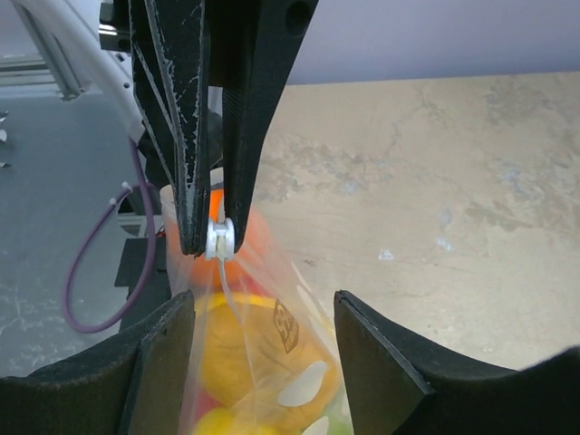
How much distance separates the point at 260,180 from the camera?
53.7cm

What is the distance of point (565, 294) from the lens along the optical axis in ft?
1.39

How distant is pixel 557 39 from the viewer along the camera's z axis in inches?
25.54

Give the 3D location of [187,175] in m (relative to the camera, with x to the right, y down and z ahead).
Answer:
(-0.033, -0.013, 0.124)

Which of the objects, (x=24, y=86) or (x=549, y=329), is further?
(x=24, y=86)

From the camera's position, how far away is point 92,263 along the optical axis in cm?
45.5

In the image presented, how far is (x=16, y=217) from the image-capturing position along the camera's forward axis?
500mm

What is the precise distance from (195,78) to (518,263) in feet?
1.46

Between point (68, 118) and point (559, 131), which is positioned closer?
point (559, 131)

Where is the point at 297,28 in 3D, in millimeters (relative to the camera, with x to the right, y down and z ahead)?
(2, -58, 121)

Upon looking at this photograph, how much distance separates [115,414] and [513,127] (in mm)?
645

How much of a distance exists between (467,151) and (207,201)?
51.0 cm

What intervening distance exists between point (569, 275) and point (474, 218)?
0.366ft

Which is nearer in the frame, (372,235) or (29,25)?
(372,235)

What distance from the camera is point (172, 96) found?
11.5 cm

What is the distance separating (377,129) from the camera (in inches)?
23.24

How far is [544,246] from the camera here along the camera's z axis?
45.9 cm

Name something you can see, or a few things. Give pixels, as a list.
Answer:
- bag (276, 353)
